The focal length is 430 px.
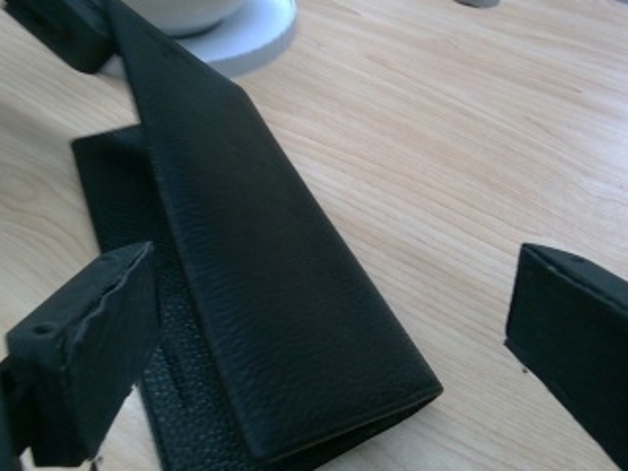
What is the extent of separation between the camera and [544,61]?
0.327 m

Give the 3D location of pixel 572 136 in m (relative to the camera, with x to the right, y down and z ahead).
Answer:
(0.162, -0.062, 0.274)

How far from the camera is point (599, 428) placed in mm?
74

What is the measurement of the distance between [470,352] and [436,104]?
0.169m

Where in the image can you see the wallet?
(273, 265)

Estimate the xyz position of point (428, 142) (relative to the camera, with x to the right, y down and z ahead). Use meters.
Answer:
(0.068, -0.056, 0.257)

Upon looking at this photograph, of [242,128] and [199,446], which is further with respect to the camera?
[242,128]

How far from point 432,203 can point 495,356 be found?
84 mm

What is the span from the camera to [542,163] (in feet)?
0.835

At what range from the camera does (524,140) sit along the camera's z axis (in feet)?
0.875

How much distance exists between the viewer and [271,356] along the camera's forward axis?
12.3cm

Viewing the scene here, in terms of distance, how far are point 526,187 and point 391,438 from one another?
160 millimetres

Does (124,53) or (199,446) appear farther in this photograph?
(124,53)

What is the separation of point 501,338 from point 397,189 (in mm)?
90

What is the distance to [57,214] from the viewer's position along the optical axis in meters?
0.198

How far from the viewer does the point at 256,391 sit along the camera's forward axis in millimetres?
114

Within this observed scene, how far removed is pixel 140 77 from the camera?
161 millimetres

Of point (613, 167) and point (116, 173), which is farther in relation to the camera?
point (613, 167)
